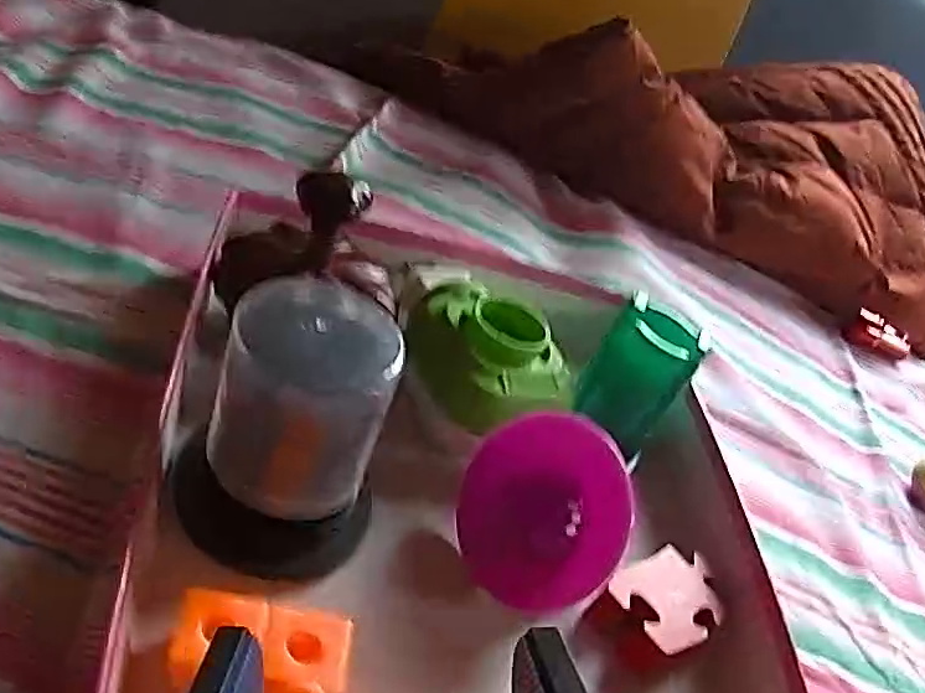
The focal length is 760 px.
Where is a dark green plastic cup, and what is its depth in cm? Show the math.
Location: (640, 377)
Edge pixels: (596, 349), (675, 403)
Size in pixels = √((675 - 596)² + (403 - 349)²) = 96 px
Real size ≈ 3.4 cm
Depth = focal length × real size / size in pixels = 760 × 3.4 / 96 = 26.9 cm
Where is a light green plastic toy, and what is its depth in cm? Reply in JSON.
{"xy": [494, 352], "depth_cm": 23.7}
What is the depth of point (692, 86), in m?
0.667
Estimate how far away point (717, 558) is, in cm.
24.0
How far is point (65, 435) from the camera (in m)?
0.216
